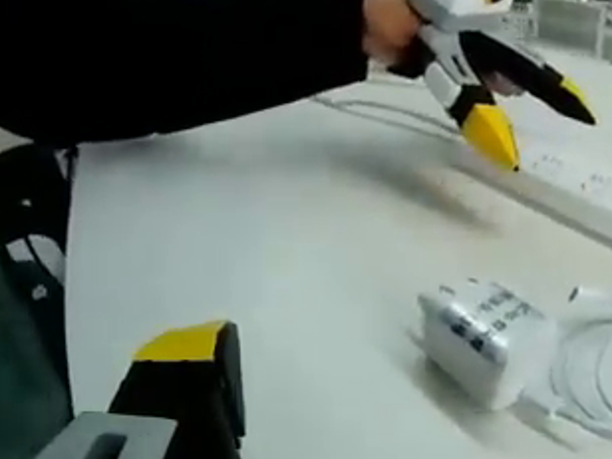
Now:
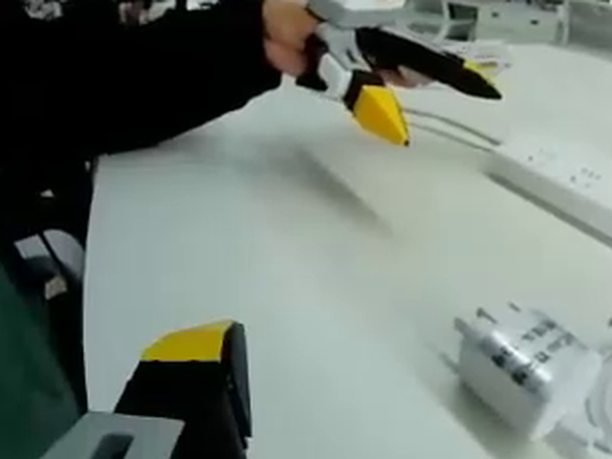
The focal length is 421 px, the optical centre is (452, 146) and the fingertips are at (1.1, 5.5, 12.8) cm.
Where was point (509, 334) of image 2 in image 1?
[467, 305]
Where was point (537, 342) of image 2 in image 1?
[494, 311]
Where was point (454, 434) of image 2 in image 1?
[420, 406]
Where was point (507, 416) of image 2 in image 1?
[469, 386]
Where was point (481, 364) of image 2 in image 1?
[444, 336]
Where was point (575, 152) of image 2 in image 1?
[536, 139]
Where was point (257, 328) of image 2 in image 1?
[244, 325]
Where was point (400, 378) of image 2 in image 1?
[368, 354]
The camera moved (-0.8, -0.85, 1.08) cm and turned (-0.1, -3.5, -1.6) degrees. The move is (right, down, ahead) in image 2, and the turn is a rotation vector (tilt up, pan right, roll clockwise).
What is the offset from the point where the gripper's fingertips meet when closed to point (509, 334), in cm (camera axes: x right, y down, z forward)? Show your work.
In image 1: (467, 305)
Lens distortion: too large to triangulate
Depth by eye ≈ 14.6 cm
Right of the camera ≈ 2.1 cm
Down from the camera ≈ 7.1 cm
From the fingertips = (right, down, depth) - fingertips = (2.1, 7.1, 14.6) - (1.1, 5.5, 12.8) = (1.0, 1.6, 1.8) cm
Between the fingers? no
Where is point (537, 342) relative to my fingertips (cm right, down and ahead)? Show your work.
In image 1: (494, 311)
Lens distortion: too large to triangulate
Depth by eye ≈ 14.2 cm
Right of the camera ≈ 3.2 cm
Down from the camera ≈ 7.3 cm
From the fingertips = (right, down, depth) - fingertips = (3.2, 7.3, 14.2) - (1.1, 5.5, 12.8) = (2.1, 1.8, 1.4) cm
Between the fingers? maybe
